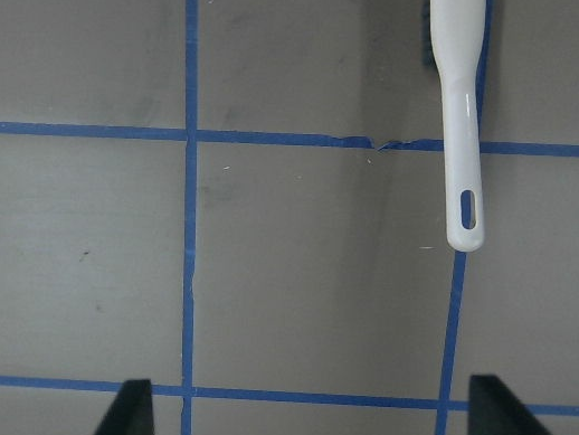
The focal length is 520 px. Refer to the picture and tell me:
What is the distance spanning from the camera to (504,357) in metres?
0.479

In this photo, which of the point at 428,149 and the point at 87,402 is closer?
the point at 428,149

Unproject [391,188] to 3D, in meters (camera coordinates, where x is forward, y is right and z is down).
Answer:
(0.447, 0.088, -0.025)

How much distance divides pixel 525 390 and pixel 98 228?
16.34 inches

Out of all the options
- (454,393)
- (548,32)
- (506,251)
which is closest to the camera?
(548,32)

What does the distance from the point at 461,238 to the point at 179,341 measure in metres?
0.268

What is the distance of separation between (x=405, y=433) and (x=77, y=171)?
0.384 metres

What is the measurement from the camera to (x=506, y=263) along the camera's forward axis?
18.11 inches

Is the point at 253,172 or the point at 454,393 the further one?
the point at 454,393

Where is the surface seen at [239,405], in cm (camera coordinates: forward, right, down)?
(49.2, -4.7, 17.7)

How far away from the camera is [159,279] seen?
466 millimetres

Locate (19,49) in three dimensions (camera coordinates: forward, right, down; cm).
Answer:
(42.2, -22.7, -14.1)

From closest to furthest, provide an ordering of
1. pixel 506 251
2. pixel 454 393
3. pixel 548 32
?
1. pixel 548 32
2. pixel 506 251
3. pixel 454 393

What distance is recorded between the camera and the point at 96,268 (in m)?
0.464

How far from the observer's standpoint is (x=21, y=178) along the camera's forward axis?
0.446 meters

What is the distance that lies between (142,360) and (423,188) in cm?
29.9

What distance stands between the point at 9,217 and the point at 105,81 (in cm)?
15.2

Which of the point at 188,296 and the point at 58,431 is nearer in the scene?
the point at 188,296

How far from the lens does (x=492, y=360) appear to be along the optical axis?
480mm

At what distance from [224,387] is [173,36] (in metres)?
0.318

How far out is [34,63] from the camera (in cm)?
42.4

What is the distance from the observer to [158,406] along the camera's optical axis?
1.618 feet

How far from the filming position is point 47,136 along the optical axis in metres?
0.438
